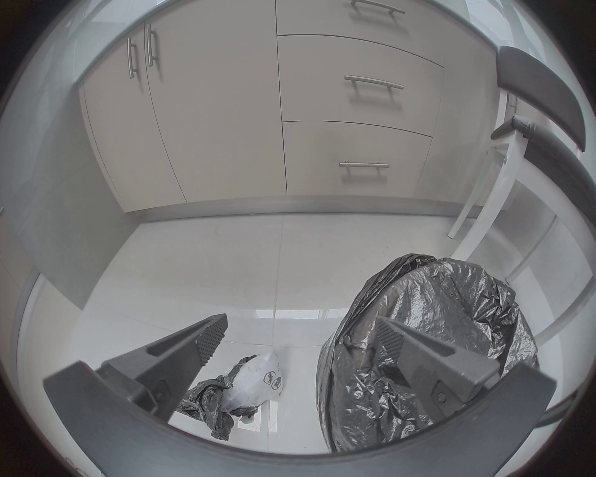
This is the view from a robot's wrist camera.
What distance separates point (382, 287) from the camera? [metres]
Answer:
0.132 m
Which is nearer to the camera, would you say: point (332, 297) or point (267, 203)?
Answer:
point (332, 297)
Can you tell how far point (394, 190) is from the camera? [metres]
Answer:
0.487 m
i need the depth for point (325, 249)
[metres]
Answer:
0.491 m
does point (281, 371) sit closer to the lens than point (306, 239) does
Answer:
yes
